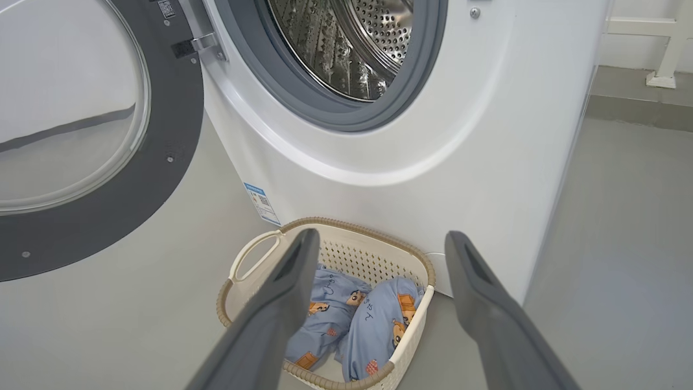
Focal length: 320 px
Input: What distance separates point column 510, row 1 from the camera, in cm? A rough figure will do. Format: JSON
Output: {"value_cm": 23}
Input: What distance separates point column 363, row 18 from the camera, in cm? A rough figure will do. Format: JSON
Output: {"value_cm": 58}
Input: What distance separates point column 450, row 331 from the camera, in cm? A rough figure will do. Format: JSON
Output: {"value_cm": 48}
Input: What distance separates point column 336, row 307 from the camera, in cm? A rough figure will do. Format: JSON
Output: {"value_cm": 48}
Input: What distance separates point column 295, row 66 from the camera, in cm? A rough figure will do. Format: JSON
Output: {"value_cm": 50}
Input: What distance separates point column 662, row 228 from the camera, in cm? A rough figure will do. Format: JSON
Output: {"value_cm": 54}
